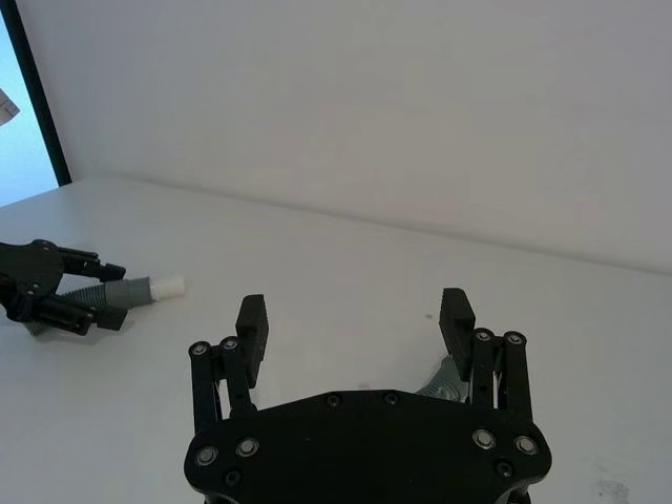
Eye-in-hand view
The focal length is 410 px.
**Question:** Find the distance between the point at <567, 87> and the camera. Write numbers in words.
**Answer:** Thirty-seven centimetres

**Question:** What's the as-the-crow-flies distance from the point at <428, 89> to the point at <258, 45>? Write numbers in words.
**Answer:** Twenty centimetres

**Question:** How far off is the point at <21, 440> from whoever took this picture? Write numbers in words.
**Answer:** Twenty-five centimetres

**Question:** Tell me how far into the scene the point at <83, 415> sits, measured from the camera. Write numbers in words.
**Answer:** Twenty-seven centimetres

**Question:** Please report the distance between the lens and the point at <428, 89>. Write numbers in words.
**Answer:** Forty-two centimetres

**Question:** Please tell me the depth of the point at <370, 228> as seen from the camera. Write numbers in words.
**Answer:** Forty-nine centimetres

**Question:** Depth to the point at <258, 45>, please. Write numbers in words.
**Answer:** Forty-six centimetres

